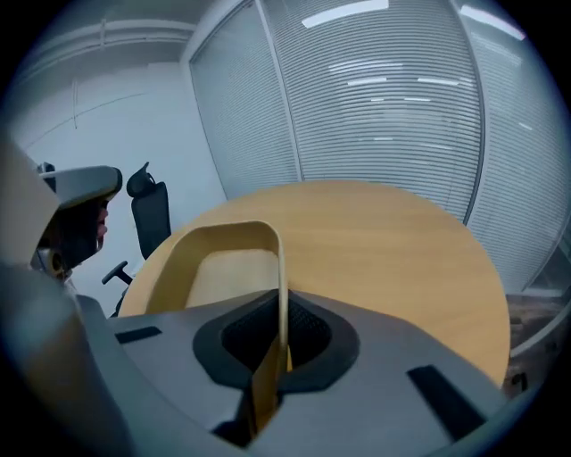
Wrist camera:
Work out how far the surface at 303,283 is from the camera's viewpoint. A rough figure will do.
around 0.21 meters
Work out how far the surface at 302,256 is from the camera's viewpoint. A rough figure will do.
around 0.26 meters
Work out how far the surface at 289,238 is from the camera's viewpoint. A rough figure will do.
around 0.32 meters
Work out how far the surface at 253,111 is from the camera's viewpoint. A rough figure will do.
around 0.81 meters
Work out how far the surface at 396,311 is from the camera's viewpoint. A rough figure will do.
around 0.13 meters
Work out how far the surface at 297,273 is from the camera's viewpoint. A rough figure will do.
around 0.23 meters
